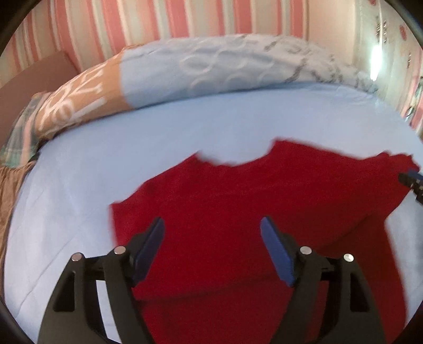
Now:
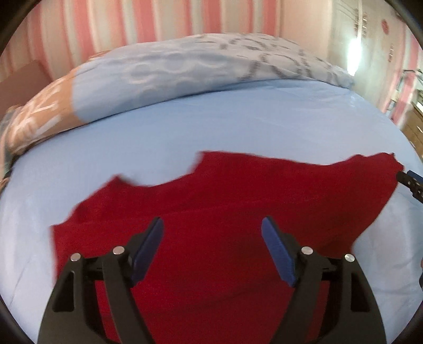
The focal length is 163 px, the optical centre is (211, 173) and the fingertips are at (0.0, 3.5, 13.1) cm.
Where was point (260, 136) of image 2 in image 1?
[312, 130]
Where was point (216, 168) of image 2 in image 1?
[288, 153]
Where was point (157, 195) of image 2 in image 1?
[237, 174]
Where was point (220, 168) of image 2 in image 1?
[291, 153]
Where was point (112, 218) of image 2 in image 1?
[190, 196]
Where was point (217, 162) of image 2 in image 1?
[289, 147]
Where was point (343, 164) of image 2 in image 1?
[374, 160]
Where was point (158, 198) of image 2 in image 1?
[238, 176]
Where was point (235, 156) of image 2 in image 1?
[303, 143]
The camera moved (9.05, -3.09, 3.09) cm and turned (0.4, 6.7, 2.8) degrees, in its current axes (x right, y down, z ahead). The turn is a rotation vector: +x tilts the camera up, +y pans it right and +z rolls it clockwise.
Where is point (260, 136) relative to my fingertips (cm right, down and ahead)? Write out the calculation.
Same point in image 1: (312, 130)
Lens distortion: too large to triangulate
Estimated depth ≈ 29.9 cm
Right of the camera ≈ 9.4 cm
Down from the camera ≈ -7.3 cm
From the fingertips = (right, down, depth) - fingertips = (9.4, -7.3, 29.9) - (0.0, 3.5, 13.1) = (9.4, -10.8, 16.8) cm
Would the fingertips close on that exact spot? no
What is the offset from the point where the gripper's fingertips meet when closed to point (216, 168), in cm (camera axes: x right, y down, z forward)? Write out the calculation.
Same point in image 1: (288, 153)
Lens distortion: too large to triangulate
Estimated depth ≈ 23.2 cm
Right of the camera = (x - centre x) * depth / focal length = (216 - 211) * 23.2 / 163 = 0.7 cm
Down from the camera = (y - centre y) * depth / focal length = (168 - 173) * 23.2 / 163 = -0.7 cm
From the fingertips = (right, down, depth) - fingertips = (0.7, -0.7, 23.2) - (0.0, 3.5, 13.1) = (0.7, -4.2, 10.1) cm
Would the fingertips close on that exact spot? no
